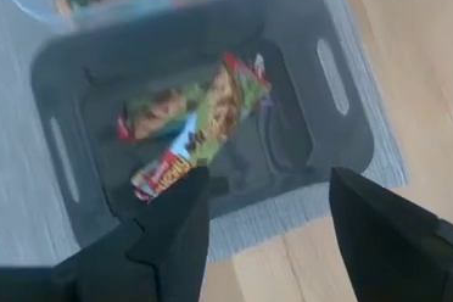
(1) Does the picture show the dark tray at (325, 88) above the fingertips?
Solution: Yes.
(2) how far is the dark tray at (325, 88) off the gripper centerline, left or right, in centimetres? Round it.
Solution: 6 centimetres to the right.
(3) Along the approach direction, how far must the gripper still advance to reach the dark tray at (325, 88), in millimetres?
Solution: 188 millimetres.
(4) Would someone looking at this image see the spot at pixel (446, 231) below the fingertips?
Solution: Yes.
